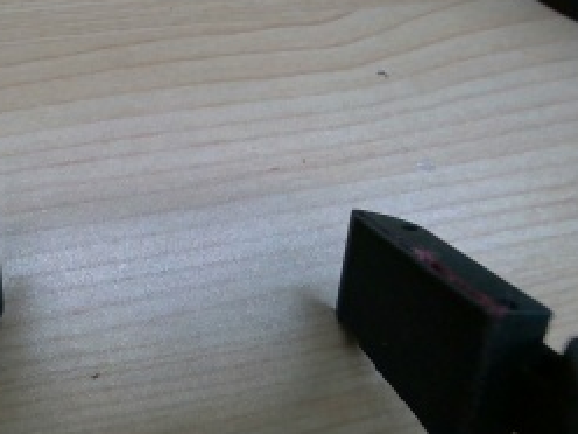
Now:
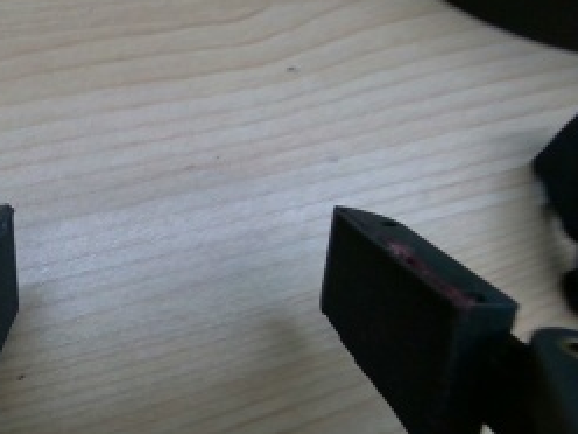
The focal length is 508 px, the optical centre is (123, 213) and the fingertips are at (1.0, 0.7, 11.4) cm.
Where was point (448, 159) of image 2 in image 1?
[561, 173]
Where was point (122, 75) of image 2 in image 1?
[203, 74]
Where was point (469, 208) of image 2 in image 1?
out of view
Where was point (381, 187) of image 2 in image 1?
[483, 200]
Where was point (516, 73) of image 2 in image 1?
out of view
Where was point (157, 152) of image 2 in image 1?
[239, 152]
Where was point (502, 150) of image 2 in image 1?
out of view
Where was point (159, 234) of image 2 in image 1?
[242, 236]
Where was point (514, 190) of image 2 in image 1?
out of view
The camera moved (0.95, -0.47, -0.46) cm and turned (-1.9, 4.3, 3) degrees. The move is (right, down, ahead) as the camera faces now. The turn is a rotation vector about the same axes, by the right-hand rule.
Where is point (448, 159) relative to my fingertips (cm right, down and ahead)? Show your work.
Match in image 1: (561, 173)
Lens distortion: small
Without the rotation = (561, 173) rotated by (1.9, -4.3, -3) degrees = (497, 138)
Parallax in x = 497 − 448 = 49 px
Pixels from centre = 497 − 123 = 374 px
Depth = (focal length × move right − pixels from centre × move ahead) / parallax = (508 × 0.95 − 374 × (-0.46)) / 49 = (482.6 − (-172.04)) / 49 = 654.64 / 49 = 13.4 cm
Right of the camera = (x − centre x) × depth / focal length = (448 − 123) × 13.4 / 508 = 8.6 cm
Down from the camera = (y − centre y) × depth / focal length = (159 − 213) × 13.4 / 508 = -1.4 cm
From the fingertips = (right, down, depth) − fingertips = (8.6, -1.4, 13.4) − (1.0, 0.7, 11.4) = (7.6, -2.1, 2.0) cm
Would the fingertips close on that exact spot? no
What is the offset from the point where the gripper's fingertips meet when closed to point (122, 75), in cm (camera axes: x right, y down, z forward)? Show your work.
Match in image 1: (203, 74)
Lens distortion: small
Without the rotation = (203, 74) rotated by (1.9, -4.3, -3) degrees = (157, 54)
Parallax in x = 157 − 122 = 35 px
Pixels from centre = 157 − 123 = 34 px
Depth = (focal length × move right − pixels from centre × move ahead) / parallax = (508 × 0.95 − 34 × (-0.46)) / 35 = (482.6 − (-15.64)) / 35 = 498.24 / 35 = 14.2 cm
Right of the camera = (x − centre x) × depth / focal length = (122 − 123) × 14.2 / 508 = 0.0 cm
Down from the camera = (y − centre y) × depth / focal length = (75 − 213) × 14.2 / 508 = -3.9 cm
From the fingertips = (right, down, depth) − fingertips = (0.0, -3.9, 14.2) − (1.0, 0.7, 11.4) = (-1.0, -4.6, 2.8) cm
Would the fingertips close on that exact spot? no
